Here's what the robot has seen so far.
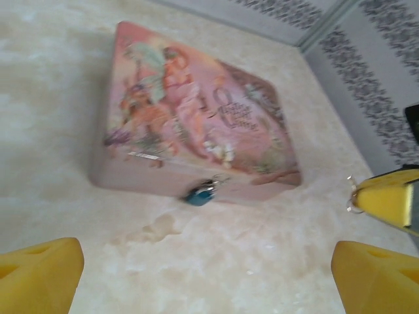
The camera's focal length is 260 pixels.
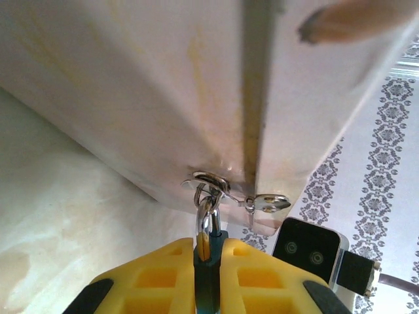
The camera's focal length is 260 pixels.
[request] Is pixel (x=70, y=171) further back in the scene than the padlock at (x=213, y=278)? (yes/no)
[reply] yes
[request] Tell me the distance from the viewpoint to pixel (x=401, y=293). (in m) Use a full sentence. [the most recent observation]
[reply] Pixel (x=401, y=293) appears at a camera distance of 0.598 m.
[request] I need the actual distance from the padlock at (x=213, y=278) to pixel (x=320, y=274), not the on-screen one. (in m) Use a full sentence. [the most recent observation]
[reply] Measured in 3D, the distance from the padlock at (x=213, y=278) to pixel (x=320, y=274) is 0.125 m.
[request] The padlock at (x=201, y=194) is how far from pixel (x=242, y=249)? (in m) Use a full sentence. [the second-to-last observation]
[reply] The Euclidean distance from pixel (x=242, y=249) to the padlock at (x=201, y=194) measures 0.105 m.
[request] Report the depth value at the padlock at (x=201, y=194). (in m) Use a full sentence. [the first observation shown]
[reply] The padlock at (x=201, y=194) appears at a camera distance of 0.291 m.
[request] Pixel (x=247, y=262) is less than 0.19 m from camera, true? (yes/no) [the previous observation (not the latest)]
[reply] no
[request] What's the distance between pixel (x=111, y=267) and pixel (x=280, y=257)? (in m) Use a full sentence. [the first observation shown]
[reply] The actual distance between pixel (x=111, y=267) and pixel (x=280, y=257) is close to 0.229 m.
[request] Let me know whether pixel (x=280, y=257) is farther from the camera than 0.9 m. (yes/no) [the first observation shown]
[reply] no
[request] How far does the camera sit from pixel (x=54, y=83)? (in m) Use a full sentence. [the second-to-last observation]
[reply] The distance from the camera to pixel (x=54, y=83) is 0.307 m.
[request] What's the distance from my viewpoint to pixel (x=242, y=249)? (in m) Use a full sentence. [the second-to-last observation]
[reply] The distance from the camera to pixel (x=242, y=249) is 0.335 m.
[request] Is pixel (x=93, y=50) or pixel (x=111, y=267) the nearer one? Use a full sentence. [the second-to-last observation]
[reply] In the comparison between pixel (x=93, y=50) and pixel (x=111, y=267), the closer to the camera is pixel (x=111, y=267).
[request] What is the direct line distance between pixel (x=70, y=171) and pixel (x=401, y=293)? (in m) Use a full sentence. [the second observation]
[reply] Measured point to point, pixel (x=70, y=171) and pixel (x=401, y=293) are 0.777 m apart.
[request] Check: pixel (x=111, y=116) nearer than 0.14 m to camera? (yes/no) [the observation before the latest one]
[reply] no
